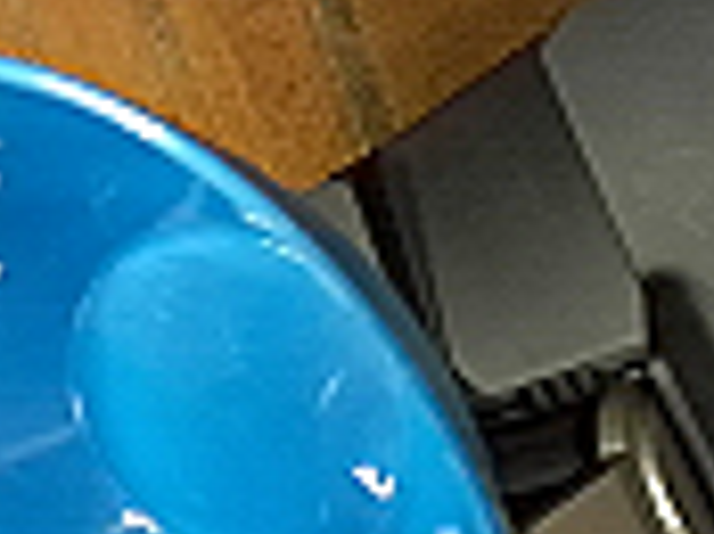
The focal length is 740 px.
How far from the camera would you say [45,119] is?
139 millimetres

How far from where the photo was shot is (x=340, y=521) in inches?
6.66

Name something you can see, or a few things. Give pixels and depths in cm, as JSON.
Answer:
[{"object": "blue bowl", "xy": [86, 398], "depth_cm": 18.9}]

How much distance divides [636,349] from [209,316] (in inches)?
15.54

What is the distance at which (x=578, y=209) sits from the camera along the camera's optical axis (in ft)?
1.724

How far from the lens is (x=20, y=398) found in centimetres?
18.3

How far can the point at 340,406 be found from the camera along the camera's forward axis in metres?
0.164

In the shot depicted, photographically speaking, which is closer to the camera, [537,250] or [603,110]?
[603,110]

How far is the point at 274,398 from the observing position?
0.560 ft

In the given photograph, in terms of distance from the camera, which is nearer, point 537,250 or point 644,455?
point 644,455

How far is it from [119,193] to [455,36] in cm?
72.2

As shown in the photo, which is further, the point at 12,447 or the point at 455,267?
the point at 455,267

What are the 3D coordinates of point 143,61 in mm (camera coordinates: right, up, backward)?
(-321, 308, -1137)

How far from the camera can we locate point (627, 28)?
0.470 metres

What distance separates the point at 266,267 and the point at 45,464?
0.262 ft

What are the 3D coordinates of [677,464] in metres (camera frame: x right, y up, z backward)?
(0.179, -0.111, -0.408)

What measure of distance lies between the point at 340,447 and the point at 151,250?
63 millimetres

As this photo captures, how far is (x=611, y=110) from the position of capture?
18.84 inches
